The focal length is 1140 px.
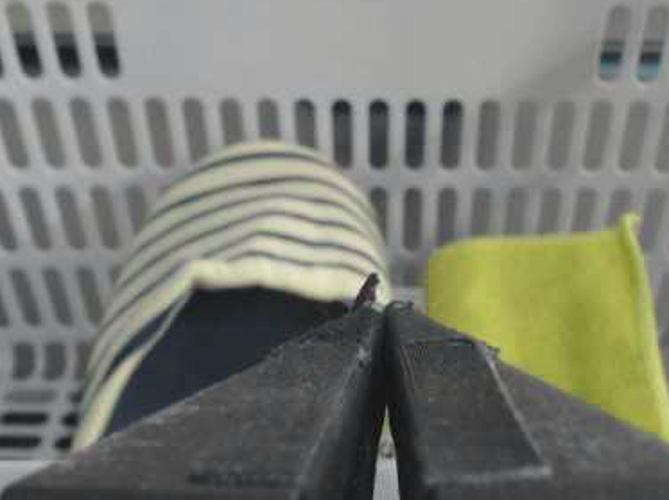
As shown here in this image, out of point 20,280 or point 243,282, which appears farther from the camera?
point 20,280

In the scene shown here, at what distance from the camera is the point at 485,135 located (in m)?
0.536

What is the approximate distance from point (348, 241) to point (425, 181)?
103 mm

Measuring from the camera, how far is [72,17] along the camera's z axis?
1.627ft

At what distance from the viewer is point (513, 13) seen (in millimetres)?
488

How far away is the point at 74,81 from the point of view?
52.4 centimetres

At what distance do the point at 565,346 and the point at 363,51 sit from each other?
160 mm

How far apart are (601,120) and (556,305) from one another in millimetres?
115

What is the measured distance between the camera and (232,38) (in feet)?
1.641

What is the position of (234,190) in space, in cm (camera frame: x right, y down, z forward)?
(-4.3, -2.5, 49.2)

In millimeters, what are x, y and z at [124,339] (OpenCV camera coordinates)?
(-76, 33, 420)

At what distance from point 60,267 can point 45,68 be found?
111mm

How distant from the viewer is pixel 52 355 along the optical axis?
60.9 centimetres

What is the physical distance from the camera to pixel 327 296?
41.5 cm

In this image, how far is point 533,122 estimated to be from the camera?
1.733ft

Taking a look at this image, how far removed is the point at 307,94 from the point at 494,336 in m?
0.149

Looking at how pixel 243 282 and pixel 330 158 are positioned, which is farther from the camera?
pixel 330 158

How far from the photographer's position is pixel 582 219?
55.3 cm

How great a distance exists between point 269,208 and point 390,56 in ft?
0.306

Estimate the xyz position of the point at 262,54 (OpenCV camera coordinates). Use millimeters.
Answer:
(-31, -86, 505)
